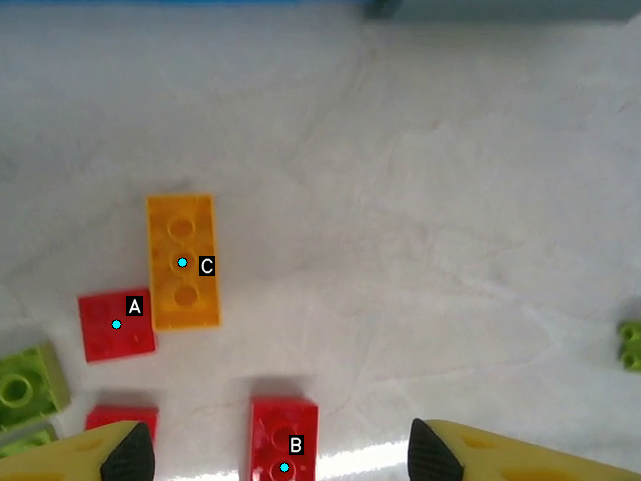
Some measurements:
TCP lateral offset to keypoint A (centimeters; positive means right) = -7.4
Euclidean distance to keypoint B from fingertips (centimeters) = 13.4
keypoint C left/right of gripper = left
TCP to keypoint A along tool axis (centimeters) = 10.6
